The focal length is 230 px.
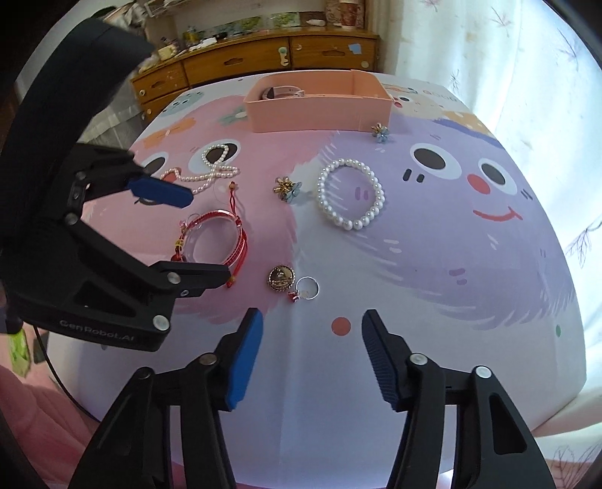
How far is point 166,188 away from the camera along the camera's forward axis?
0.480ft

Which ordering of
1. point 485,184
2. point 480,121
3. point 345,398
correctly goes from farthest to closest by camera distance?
point 480,121, point 485,184, point 345,398

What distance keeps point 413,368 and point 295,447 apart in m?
0.099

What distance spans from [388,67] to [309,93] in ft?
1.651

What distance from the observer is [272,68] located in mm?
705

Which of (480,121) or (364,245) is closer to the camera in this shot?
(364,245)

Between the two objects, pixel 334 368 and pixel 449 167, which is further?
pixel 449 167

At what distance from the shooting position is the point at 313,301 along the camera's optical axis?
0.154m

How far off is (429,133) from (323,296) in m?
0.269

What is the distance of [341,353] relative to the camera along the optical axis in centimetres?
13.7

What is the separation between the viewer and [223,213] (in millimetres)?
185

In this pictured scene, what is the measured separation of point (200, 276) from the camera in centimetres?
11.9

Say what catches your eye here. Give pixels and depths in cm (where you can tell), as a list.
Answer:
- white curtain [508, 56]
- red charm [307, 289]: 15.9 cm
- gold round brooch [280, 278]: 16.1 cm

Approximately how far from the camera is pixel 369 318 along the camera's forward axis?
0.339 feet

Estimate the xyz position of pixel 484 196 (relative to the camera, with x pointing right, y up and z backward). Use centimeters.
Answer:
(19.2, 6.9, -19.8)

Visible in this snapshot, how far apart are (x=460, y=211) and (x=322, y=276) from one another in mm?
150

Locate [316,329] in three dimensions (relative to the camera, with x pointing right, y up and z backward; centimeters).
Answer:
(0.4, -4.6, -14.5)

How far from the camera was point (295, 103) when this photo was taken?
0.220 m
